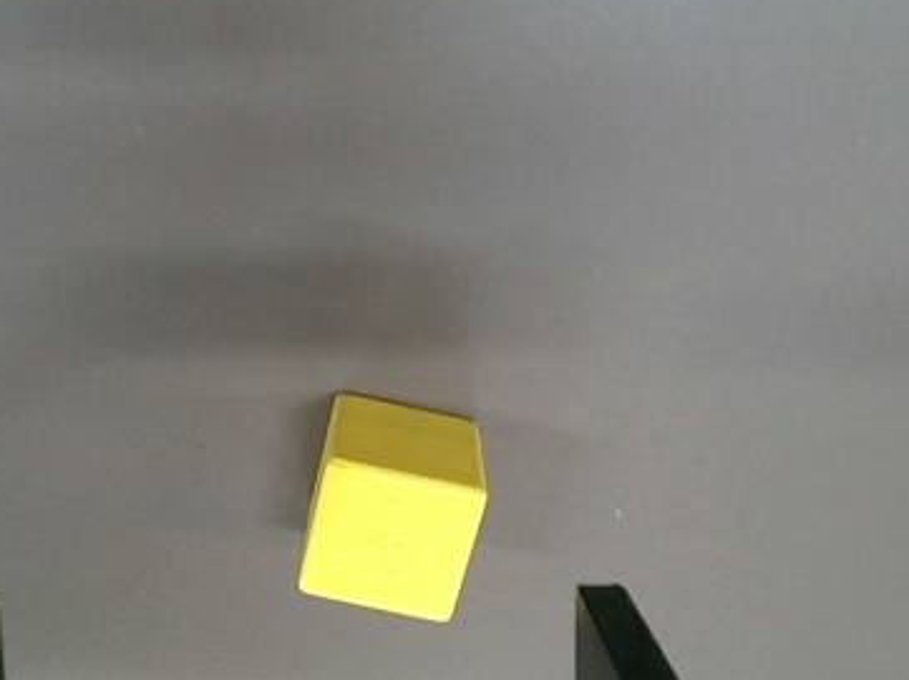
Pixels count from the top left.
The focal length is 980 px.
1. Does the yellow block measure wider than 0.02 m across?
yes
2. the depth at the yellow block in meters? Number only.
0.295
